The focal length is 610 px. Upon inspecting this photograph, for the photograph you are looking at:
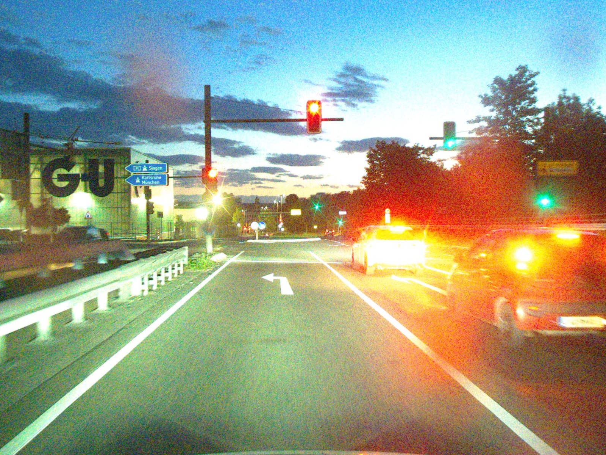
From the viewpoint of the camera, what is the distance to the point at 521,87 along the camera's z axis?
157ft

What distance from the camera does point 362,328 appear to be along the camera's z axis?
8.93m

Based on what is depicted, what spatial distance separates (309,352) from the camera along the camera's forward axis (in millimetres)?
7254

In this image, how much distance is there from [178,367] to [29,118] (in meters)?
28.7

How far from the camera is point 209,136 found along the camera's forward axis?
26938mm

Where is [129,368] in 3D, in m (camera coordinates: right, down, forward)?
(-1.80, 1.40, 6.32)

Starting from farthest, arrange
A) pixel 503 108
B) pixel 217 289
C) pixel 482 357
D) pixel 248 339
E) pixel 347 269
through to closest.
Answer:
1. pixel 503 108
2. pixel 347 269
3. pixel 217 289
4. pixel 248 339
5. pixel 482 357

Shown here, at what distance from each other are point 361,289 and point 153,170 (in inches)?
1674

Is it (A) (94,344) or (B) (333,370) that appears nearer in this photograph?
(B) (333,370)

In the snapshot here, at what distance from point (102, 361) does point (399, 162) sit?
75637mm

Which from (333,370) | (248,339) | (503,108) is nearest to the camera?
(333,370)

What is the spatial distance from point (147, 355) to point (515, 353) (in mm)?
4382

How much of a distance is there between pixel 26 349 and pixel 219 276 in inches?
381

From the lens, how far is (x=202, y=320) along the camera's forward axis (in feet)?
31.1

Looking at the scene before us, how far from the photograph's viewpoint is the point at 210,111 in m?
26.9

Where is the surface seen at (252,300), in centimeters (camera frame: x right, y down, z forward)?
(-100, 136, 1200)

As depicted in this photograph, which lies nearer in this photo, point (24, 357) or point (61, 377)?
point (61, 377)

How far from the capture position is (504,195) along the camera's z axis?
162ft

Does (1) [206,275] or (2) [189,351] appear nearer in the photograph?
(2) [189,351]

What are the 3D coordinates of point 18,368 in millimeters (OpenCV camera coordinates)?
(-2937, 1384, 6235)

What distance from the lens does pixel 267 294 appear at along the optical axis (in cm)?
1306

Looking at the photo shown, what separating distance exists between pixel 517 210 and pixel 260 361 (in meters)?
43.2

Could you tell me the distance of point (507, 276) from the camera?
7.97m
